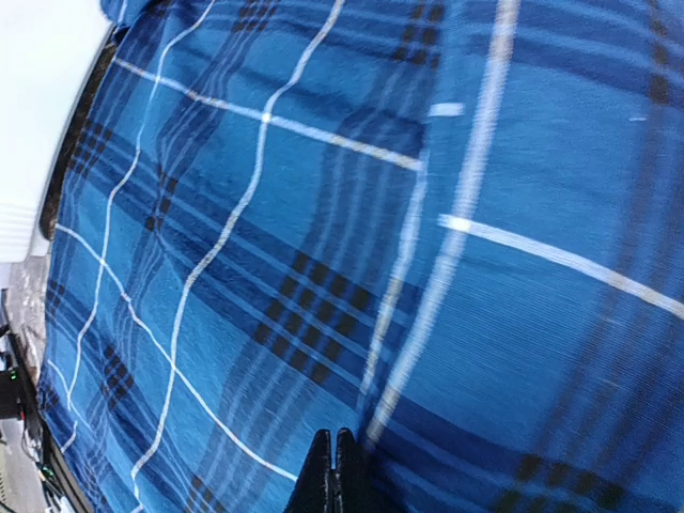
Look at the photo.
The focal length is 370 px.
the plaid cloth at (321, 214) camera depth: 130 millimeters
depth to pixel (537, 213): 83 millimeters
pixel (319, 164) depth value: 131 millimeters
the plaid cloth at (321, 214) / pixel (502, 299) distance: 70 millimeters
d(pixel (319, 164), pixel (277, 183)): 20 millimeters
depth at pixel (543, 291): 80 millimeters
